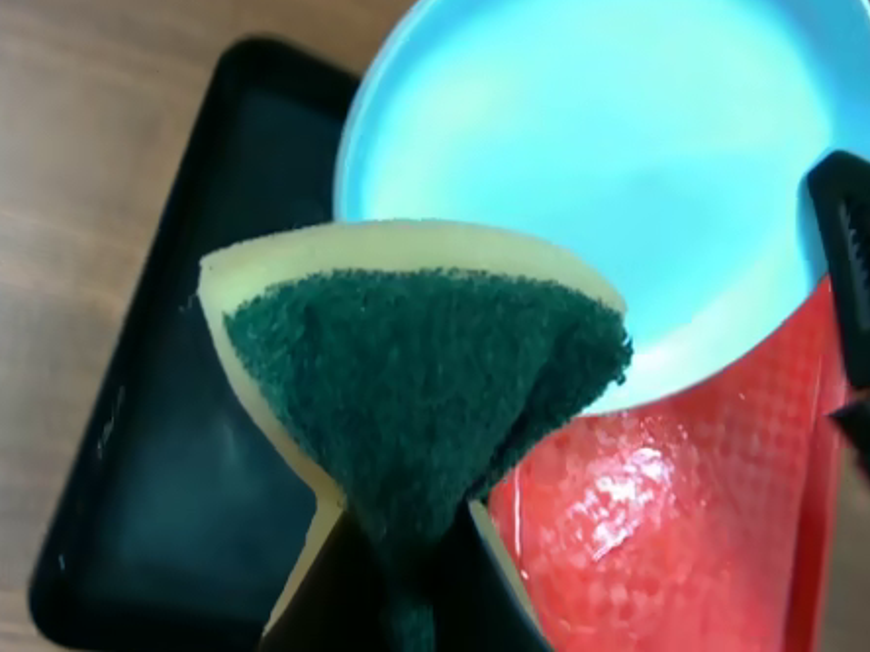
Need the left-right offset of the black tray located at (145, 496) wrt the fingertips. Give it in centimetres.
Answer:
11.9 centimeters left
Need the left-right offset of the plate located at (626, 143) wrt the fingertips. Give it in centimetres.
Answer:
7.6 centimeters right
If the hand keeps moving straight where it points, how far until the fingertips are level with the black tray located at (145, 496) in centimetres?
Answer:
About 14.6 centimeters
